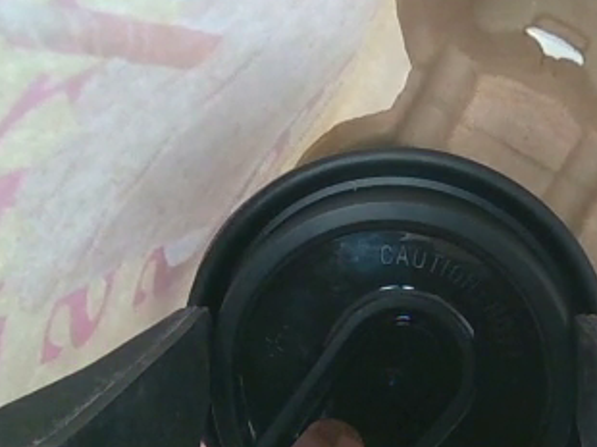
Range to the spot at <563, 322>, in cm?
13.0 centimeters
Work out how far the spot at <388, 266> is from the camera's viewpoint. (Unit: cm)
13.1 centimeters
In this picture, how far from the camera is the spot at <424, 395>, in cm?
14.3 centimeters
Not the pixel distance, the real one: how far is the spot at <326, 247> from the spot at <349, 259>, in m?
0.004 meters
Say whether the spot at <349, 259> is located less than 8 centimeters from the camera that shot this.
no
